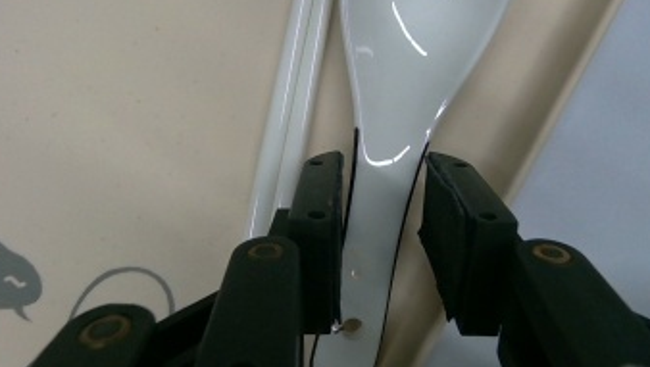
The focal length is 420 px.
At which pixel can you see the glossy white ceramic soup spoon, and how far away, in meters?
(408, 68), 0.095 meters

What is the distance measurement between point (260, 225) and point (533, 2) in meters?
0.10

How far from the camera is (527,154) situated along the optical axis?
114 millimetres

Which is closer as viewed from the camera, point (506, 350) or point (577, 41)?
point (506, 350)

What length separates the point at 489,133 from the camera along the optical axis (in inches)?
4.56

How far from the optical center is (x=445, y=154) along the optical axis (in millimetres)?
99

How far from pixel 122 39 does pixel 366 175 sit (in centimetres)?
7.8

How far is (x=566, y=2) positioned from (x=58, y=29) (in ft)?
0.46

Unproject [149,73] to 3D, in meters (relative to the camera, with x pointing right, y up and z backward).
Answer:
(-0.048, 0.030, -0.116)

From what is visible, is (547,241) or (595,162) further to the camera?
(595,162)

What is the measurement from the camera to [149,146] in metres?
0.12

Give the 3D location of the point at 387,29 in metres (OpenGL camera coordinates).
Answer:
(0.015, 0.035, -0.095)

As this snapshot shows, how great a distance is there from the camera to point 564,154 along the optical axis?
11.8 centimetres

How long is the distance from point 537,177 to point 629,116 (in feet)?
0.11

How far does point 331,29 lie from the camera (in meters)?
0.12

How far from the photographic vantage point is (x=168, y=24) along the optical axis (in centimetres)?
11.5

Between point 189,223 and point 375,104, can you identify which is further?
point 189,223

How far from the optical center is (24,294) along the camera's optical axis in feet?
0.39
